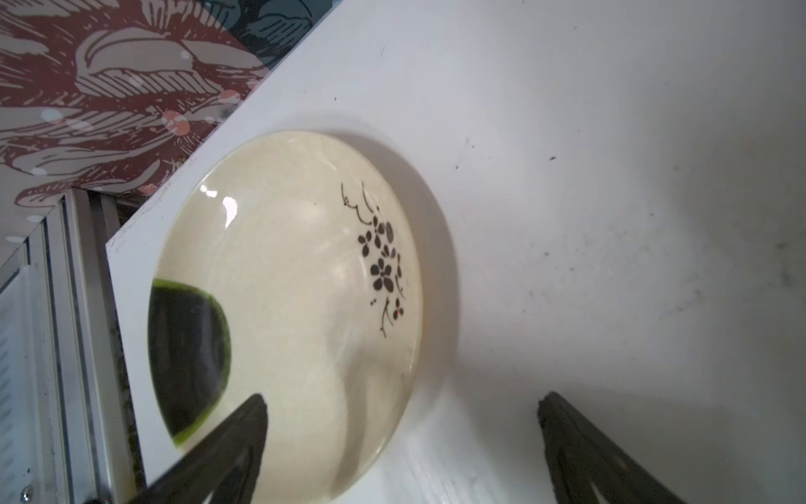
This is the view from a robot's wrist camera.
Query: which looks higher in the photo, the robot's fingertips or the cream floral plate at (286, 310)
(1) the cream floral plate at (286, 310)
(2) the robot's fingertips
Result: 1
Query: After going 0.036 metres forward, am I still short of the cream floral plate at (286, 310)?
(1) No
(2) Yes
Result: 2
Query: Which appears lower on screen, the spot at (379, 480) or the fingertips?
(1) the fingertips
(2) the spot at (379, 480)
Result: 2
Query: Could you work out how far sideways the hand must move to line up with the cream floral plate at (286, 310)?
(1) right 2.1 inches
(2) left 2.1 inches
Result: 2
